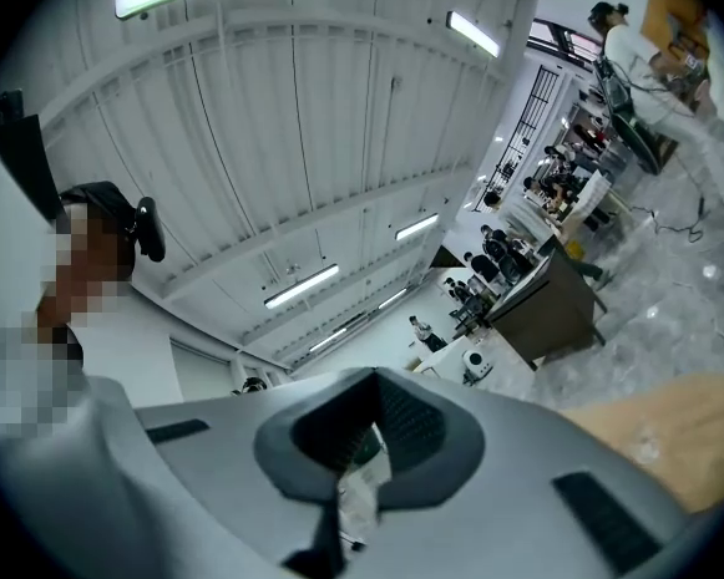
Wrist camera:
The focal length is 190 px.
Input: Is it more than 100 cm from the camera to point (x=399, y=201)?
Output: yep
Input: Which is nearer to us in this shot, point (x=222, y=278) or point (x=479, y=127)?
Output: point (x=222, y=278)
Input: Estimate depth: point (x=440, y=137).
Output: 211 cm
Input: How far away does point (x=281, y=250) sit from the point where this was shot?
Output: 219 cm
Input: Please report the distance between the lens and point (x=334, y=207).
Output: 207 cm
